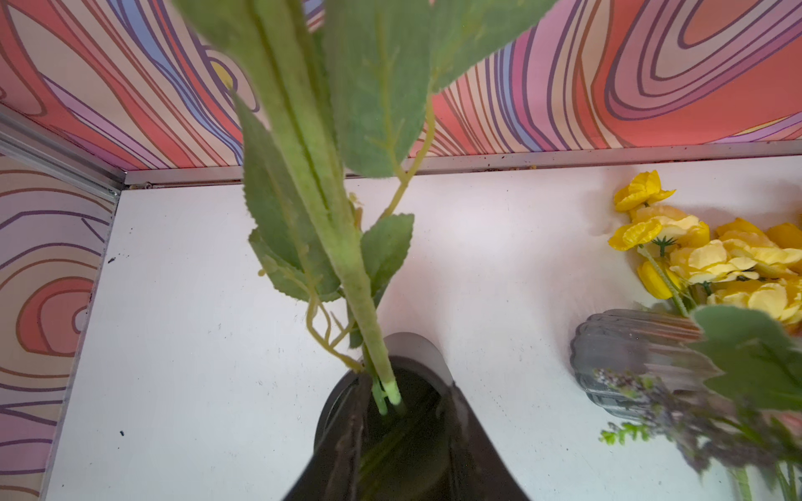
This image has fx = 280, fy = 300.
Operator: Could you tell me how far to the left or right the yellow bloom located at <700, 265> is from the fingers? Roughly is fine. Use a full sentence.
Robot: The TCP must translate sideways to align with the yellow bloom located at <700, 265>, by 31 cm to the right.
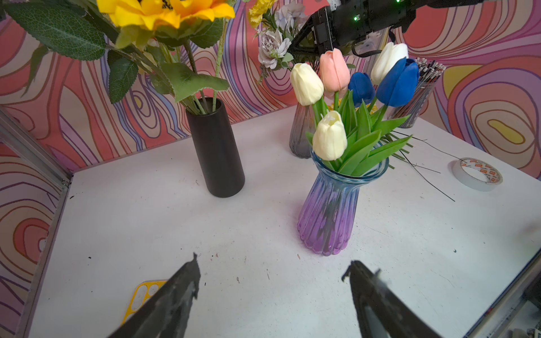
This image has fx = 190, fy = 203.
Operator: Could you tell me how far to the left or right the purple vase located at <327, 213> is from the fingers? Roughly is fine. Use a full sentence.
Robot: The TCP must translate sideways to align with the purple vase located at <327, 213>, by 9 cm to the right.
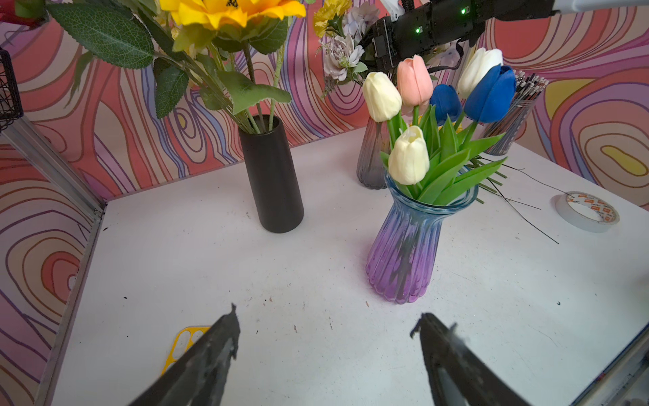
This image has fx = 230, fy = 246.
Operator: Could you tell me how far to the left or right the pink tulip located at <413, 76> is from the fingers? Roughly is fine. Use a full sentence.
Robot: The TCP must translate sideways to align with the pink tulip located at <413, 76>, by 9 cm to the right.
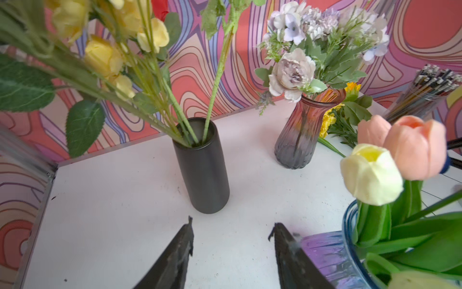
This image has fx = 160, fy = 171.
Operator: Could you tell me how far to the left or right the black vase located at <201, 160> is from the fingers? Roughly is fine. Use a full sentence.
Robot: The TCP must translate sideways to align with the black vase located at <201, 160>, by 5 cm to the left.
